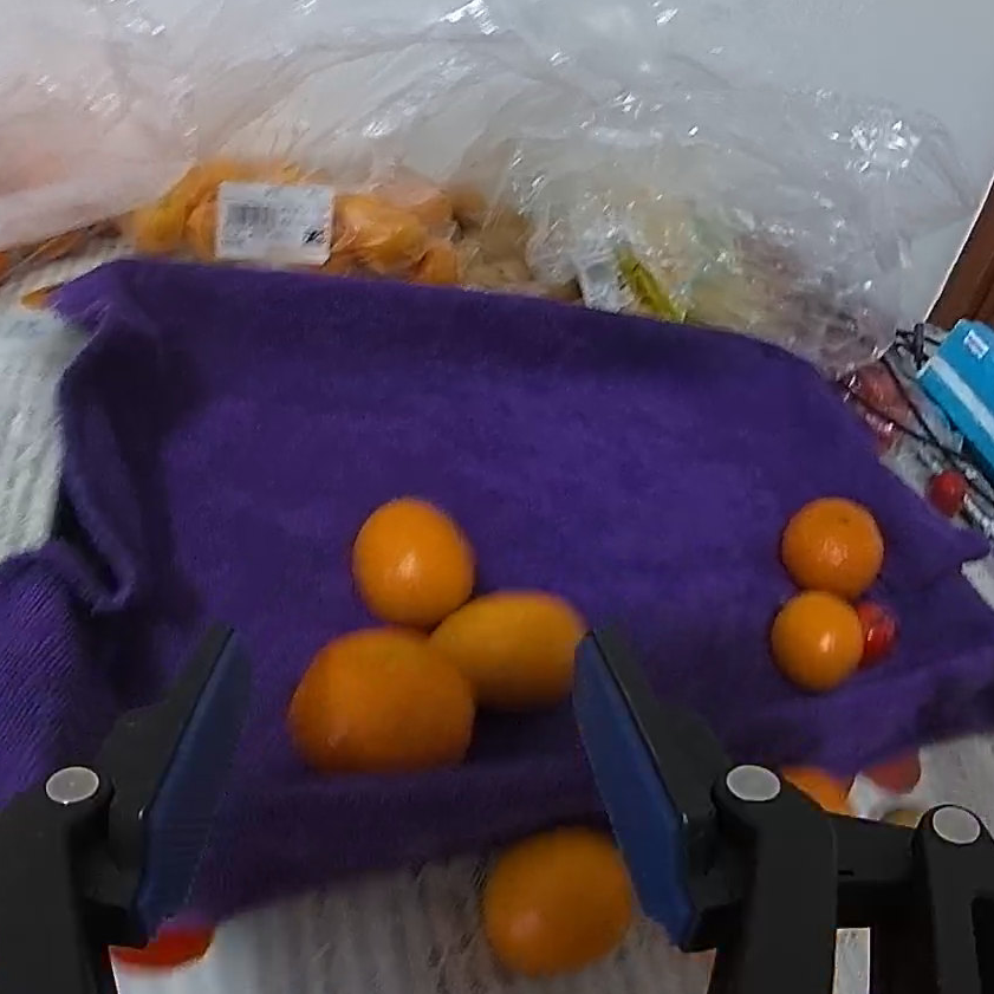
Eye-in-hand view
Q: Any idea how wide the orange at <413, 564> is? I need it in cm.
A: 3.2 cm
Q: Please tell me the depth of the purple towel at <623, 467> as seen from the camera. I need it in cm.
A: 28.7 cm
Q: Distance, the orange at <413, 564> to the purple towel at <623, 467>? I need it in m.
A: 0.133 m
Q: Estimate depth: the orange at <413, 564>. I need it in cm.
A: 18.9 cm
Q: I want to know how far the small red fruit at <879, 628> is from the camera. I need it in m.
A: 0.222 m
